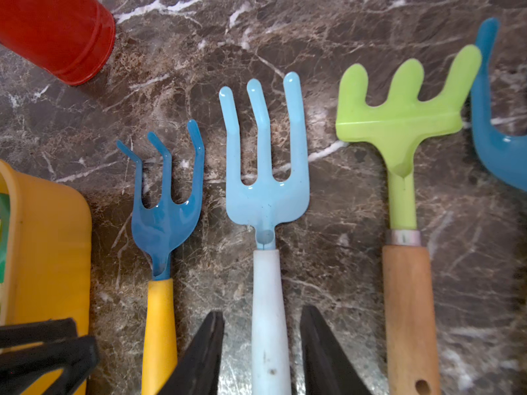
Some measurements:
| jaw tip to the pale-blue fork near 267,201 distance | 0.08 m |
